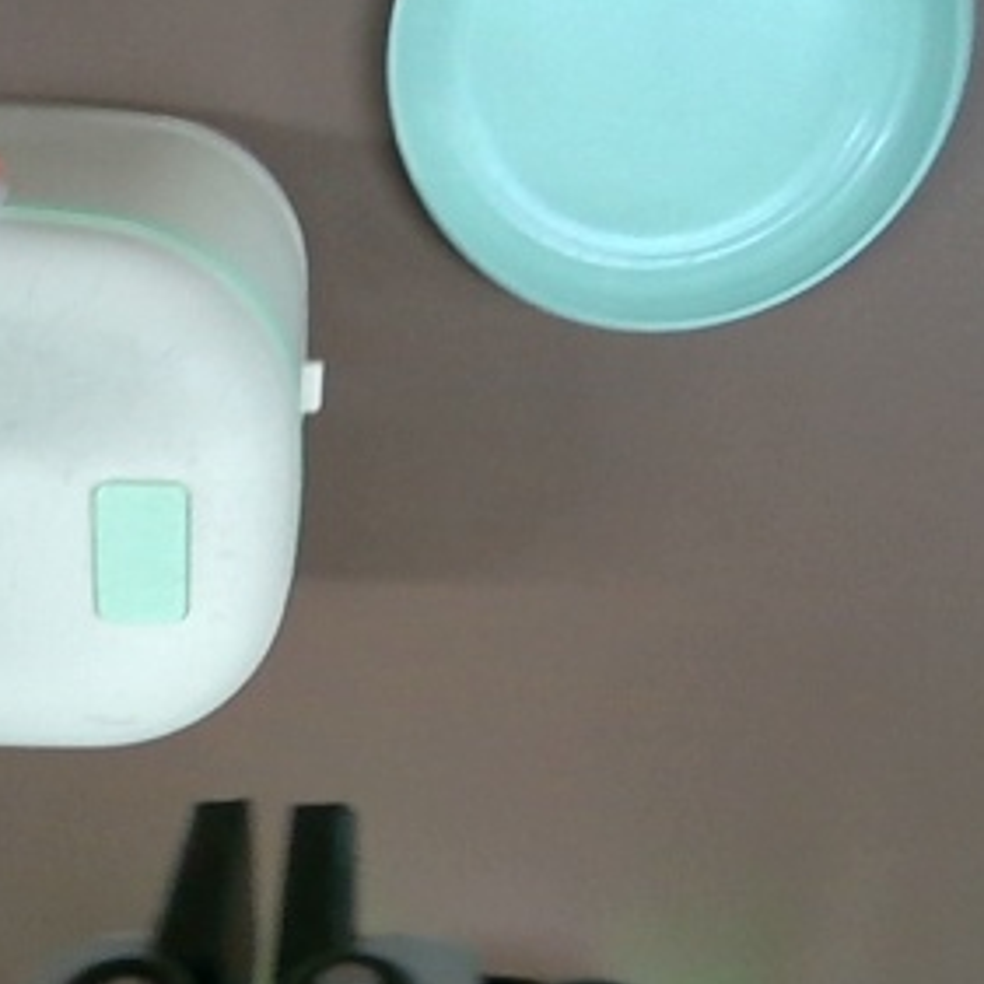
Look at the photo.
**Measure the width of the pale green button near (138, 516) from the image.**
2.5 cm

**Which lies at a shorter distance from the camera: the plate near (684, 8) or the pale green button near (138, 516)?**
the pale green button

